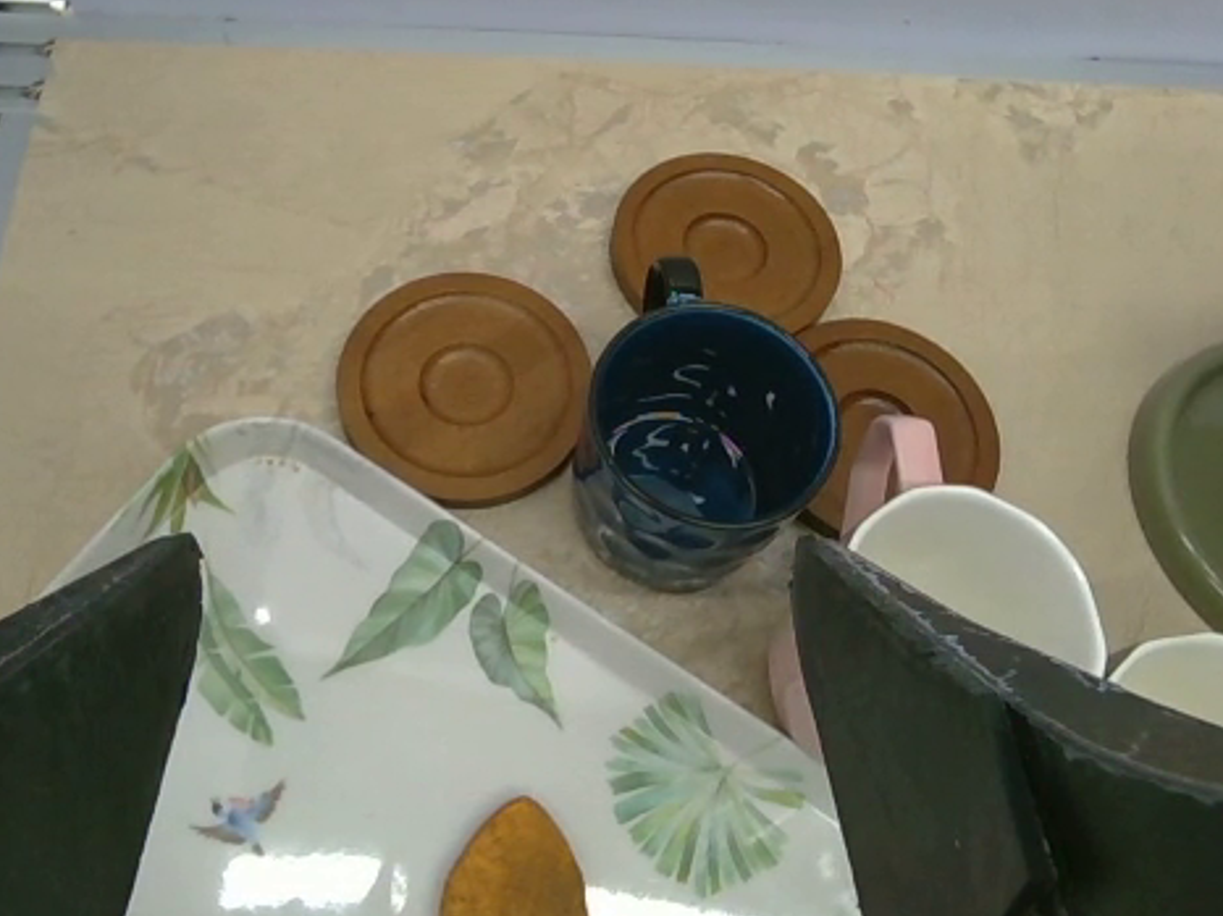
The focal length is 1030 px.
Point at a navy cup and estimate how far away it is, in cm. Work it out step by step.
Position in the image: (704, 450)
Opposite edges: (602, 555), (773, 326)
Span in the image = sqrt((773 - 602)^2 + (555 - 326)^2) = 286 px
Real span: about 11.0 cm
Depth = focal length * real span / span in the image = 1030 * 11.0 / 286 = 39.6 cm
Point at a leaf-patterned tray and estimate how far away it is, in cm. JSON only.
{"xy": [394, 683], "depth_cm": 38.2}
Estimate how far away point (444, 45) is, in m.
0.542
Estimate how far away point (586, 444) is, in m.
0.369
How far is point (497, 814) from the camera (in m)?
0.351
